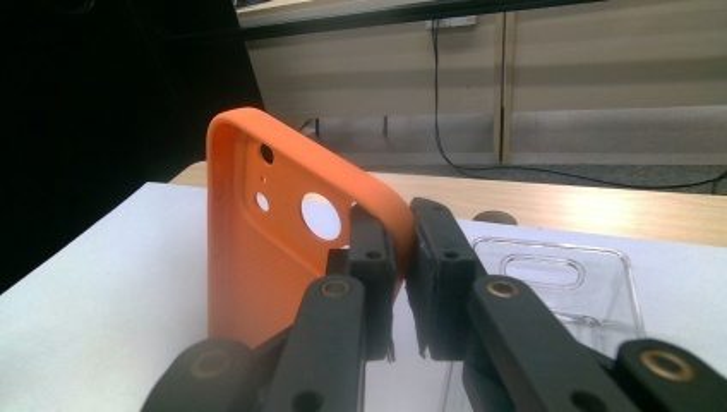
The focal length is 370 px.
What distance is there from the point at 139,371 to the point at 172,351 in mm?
30

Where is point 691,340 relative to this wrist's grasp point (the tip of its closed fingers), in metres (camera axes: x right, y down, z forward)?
(0.224, 0.089, 0.150)

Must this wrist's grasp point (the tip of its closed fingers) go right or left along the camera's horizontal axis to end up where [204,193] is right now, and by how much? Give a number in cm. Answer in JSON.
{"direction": "left", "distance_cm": 24.4}

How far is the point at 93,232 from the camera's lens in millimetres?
533

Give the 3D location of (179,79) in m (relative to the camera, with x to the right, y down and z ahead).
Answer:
(-0.703, -0.480, 1.419)

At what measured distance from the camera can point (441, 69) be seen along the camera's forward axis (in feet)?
4.65

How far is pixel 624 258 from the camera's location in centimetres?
23.9

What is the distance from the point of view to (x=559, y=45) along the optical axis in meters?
1.25

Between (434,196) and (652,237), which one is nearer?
(652,237)

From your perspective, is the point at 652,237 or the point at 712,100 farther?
the point at 712,100

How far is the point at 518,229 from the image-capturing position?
0.38 m

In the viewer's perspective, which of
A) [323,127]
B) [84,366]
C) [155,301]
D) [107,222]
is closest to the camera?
[84,366]

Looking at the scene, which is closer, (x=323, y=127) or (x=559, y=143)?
(x=559, y=143)

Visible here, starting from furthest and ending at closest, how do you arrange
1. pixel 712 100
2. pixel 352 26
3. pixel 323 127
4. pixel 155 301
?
pixel 323 127, pixel 712 100, pixel 352 26, pixel 155 301

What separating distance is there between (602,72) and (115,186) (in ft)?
5.60

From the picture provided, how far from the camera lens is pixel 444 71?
4.660 feet

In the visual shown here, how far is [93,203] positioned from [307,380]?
4.690ft

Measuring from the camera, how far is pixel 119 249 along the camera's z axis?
0.49 m

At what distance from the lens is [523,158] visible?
162.8cm

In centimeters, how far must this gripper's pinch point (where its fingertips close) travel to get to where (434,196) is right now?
37.4

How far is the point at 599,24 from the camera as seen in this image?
1174mm

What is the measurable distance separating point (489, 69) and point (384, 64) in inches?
15.66

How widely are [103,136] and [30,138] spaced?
22.2 centimetres

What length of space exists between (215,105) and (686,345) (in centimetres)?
152.2

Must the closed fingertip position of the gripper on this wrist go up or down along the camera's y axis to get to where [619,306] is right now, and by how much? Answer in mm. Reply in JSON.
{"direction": "down", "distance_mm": 63}

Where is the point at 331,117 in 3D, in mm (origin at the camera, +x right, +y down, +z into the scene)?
(-143, -405, 1727)

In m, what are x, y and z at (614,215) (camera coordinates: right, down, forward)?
(0.268, 0.011, 0.394)
